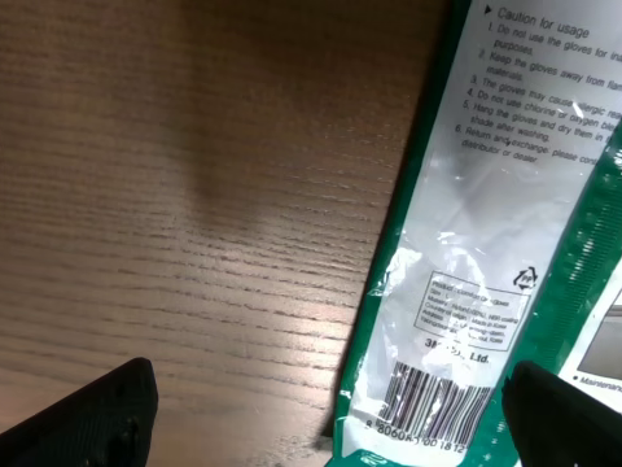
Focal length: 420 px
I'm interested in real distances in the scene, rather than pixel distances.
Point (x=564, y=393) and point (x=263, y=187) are 10.0 centimetres apart.
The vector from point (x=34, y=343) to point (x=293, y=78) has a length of 13.7 centimetres.
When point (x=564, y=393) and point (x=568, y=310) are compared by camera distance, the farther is point (x=568, y=310).
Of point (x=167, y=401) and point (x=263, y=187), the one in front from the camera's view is point (x=263, y=187).
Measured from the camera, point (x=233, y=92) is 12.9 centimetres away.
